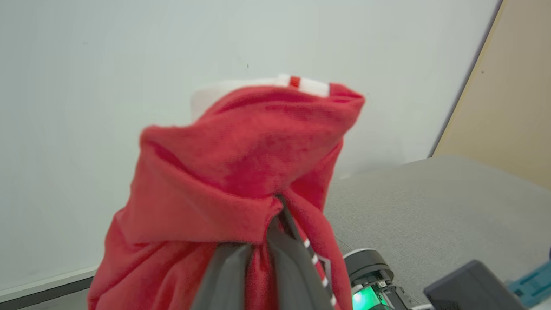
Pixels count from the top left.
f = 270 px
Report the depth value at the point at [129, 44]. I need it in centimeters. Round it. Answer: around 51cm
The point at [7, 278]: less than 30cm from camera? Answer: nope
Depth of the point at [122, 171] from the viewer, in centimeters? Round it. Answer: around 59cm
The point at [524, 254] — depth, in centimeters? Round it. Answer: around 55cm
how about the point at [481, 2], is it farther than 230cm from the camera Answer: nope
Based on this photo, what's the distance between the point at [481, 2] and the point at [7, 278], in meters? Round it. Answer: around 1.97m
